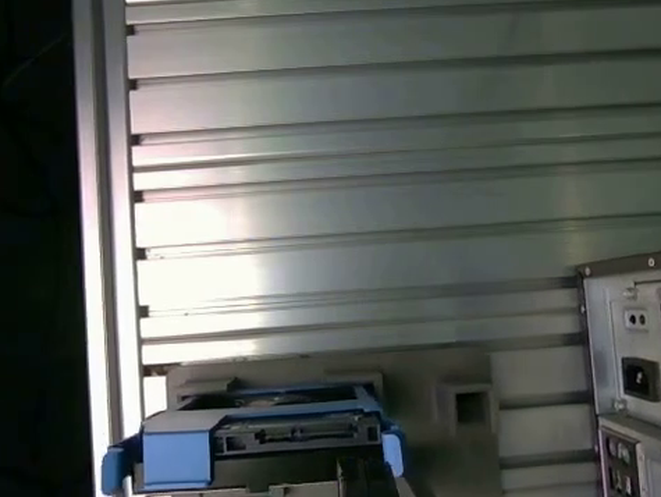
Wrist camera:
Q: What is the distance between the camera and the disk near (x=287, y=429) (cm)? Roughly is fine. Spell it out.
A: Twenty-two centimetres.
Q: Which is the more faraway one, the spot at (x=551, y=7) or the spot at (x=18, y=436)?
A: The spot at (x=18, y=436).
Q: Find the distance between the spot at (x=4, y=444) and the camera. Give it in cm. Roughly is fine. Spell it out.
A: One hundred fifteen centimetres.
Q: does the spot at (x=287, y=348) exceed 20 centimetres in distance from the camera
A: Yep.
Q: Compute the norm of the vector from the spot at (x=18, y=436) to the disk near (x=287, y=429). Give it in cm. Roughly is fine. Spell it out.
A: One hundred nineteen centimetres.
